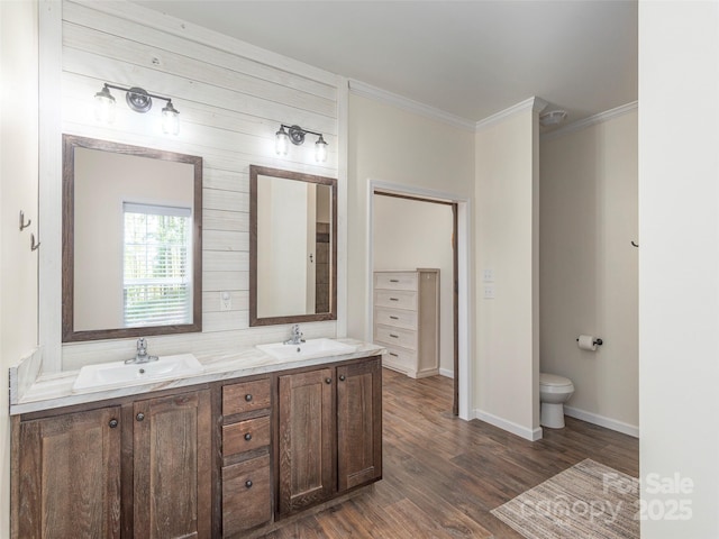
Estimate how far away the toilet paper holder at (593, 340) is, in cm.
337.9
